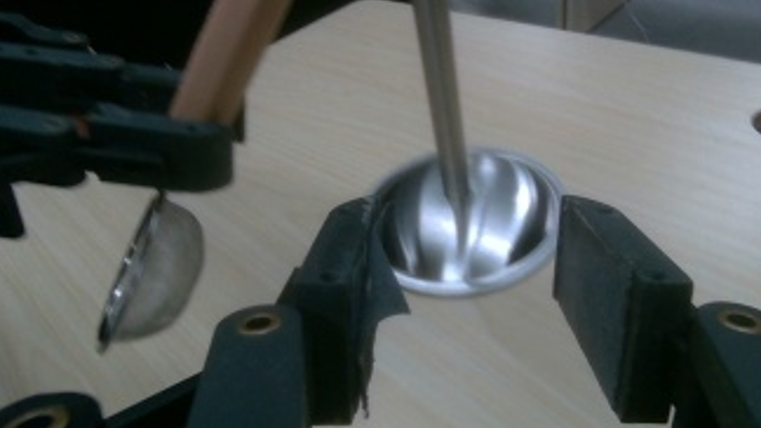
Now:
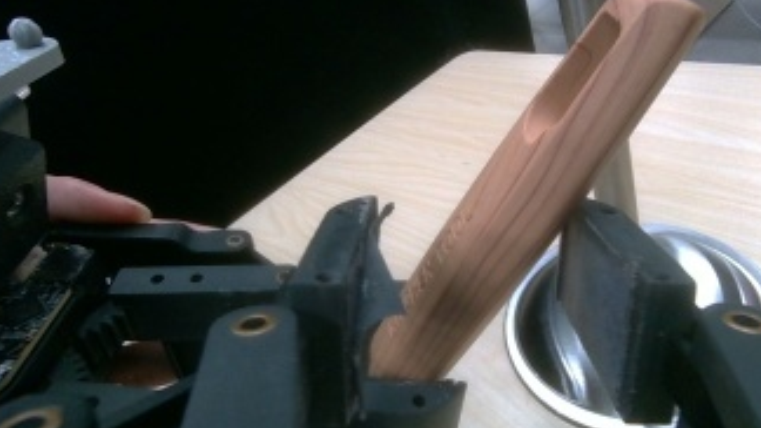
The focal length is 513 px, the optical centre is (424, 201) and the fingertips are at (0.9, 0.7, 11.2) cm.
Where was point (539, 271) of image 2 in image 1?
[395, 180]
